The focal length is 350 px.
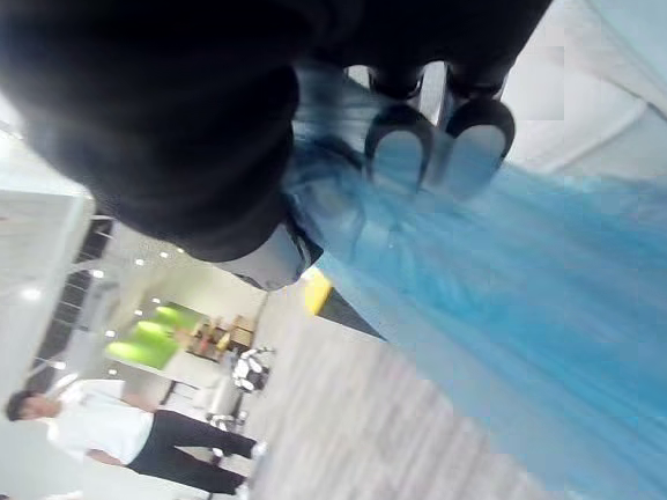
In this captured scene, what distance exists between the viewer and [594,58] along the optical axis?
0.427 meters

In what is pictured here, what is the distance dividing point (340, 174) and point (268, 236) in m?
0.026

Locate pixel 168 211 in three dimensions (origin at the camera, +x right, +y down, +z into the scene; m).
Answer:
(-0.029, -0.007, 0.063)

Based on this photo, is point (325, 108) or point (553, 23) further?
point (553, 23)

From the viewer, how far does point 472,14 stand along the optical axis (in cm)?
5.7

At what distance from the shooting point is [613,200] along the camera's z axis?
4.40 inches

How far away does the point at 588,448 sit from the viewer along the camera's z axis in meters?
0.083

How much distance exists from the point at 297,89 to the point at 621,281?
0.305 ft

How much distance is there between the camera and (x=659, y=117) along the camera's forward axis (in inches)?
17.45

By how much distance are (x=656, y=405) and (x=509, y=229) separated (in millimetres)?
56

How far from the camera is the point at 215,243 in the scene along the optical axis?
0.079 meters

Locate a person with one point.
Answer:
(99, 428)

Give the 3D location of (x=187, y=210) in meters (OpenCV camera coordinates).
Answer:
(-0.027, -0.007, 0.064)

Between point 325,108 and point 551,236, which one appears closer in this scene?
point 325,108

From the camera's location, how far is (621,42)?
39.2 cm

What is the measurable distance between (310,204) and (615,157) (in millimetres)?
583

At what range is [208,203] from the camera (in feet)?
0.215
